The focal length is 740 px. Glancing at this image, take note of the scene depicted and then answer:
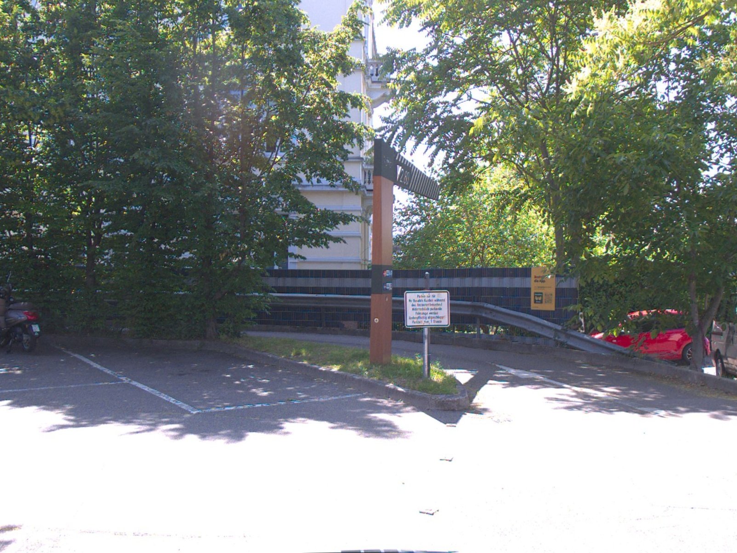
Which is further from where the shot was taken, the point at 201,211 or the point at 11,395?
the point at 201,211

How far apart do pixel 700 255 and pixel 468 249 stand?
30.5 ft

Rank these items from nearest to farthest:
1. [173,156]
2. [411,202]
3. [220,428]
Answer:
[220,428], [173,156], [411,202]

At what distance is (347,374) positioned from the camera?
34.3ft

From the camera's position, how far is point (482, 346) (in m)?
15.4

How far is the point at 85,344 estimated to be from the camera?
14.5 meters

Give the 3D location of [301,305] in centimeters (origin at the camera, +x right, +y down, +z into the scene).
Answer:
(-161, 68, 1806)

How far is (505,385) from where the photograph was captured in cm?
1068

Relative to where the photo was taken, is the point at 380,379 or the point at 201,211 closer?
the point at 380,379

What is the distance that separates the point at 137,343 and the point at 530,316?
25.7ft

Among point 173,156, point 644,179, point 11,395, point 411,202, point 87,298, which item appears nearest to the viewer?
point 11,395

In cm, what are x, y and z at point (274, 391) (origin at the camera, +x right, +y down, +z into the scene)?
(-127, 147, 1002)

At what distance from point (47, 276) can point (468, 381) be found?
878 centimetres

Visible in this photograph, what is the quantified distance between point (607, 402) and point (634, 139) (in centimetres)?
468

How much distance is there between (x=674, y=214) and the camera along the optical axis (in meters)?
11.6

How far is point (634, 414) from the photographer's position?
8619 millimetres

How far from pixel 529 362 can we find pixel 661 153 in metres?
4.04

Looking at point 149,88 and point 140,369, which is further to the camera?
point 149,88

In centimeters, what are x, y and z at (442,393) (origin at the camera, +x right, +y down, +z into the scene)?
(90, 136, 910)

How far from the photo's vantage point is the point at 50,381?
10.5 meters

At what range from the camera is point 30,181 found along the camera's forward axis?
14881 millimetres

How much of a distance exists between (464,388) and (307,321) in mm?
9174

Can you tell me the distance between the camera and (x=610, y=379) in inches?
442
